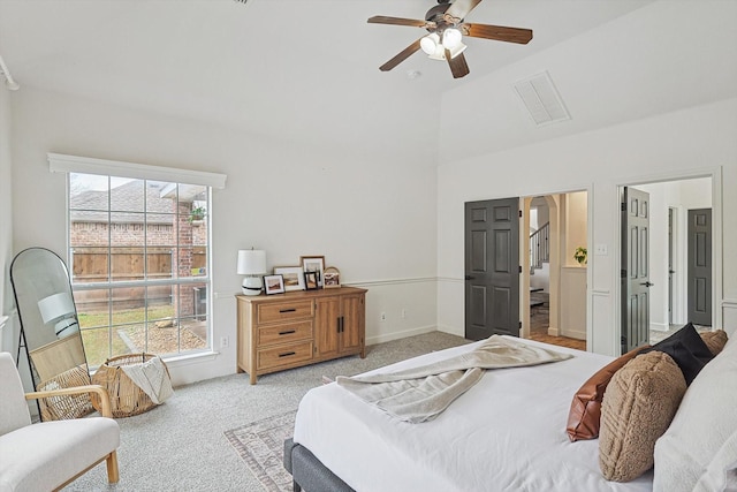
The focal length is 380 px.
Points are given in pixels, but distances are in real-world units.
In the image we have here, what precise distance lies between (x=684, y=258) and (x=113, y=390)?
7843 millimetres

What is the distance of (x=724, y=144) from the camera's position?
3363 mm

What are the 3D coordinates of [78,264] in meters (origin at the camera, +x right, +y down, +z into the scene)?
(-2.53, 0.16, 3.28)

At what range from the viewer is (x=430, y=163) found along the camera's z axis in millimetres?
5793

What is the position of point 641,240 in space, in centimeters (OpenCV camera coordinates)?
(319, -7, 439)

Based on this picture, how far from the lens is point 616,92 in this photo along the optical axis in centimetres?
363

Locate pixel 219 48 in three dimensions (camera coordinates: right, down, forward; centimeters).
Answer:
(-124, -164, 313)

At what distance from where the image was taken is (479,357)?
2342 mm

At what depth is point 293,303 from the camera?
399 centimetres

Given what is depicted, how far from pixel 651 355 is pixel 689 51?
297 centimetres

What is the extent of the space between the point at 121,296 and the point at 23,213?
99 cm

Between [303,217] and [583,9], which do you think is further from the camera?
[303,217]

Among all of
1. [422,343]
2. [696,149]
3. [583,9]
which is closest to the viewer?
[583,9]

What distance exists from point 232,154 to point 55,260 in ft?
5.96

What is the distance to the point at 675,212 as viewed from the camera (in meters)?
6.08

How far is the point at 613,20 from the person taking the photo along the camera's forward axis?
10.1 ft

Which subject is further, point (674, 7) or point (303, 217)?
point (303, 217)

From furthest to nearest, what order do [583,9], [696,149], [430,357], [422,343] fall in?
[422,343], [696,149], [583,9], [430,357]

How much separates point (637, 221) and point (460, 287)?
237 cm

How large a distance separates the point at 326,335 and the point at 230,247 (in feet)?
4.69

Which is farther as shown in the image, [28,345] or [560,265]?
[560,265]

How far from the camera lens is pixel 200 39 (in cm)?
301

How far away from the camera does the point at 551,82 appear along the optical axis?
380cm
